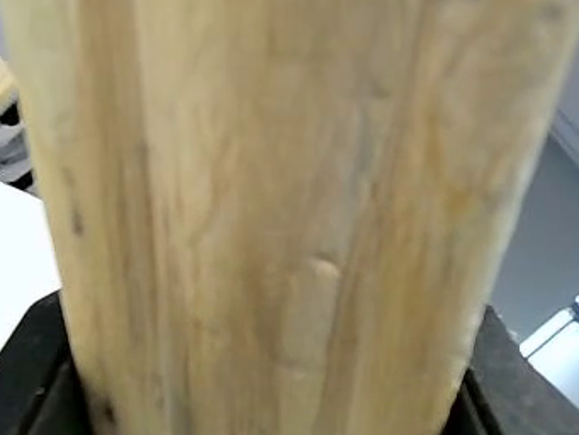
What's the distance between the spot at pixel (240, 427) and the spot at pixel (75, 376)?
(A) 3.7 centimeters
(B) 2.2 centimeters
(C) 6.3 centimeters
B
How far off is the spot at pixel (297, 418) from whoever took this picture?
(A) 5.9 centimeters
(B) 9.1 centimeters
A
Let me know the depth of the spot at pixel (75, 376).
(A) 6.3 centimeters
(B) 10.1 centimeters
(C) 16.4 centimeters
A
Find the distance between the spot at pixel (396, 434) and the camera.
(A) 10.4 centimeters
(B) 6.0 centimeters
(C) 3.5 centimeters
B
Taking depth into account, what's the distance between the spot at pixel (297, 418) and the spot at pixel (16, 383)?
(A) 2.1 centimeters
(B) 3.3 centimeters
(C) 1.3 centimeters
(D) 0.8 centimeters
B
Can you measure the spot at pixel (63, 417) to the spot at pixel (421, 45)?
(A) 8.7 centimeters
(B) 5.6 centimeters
B
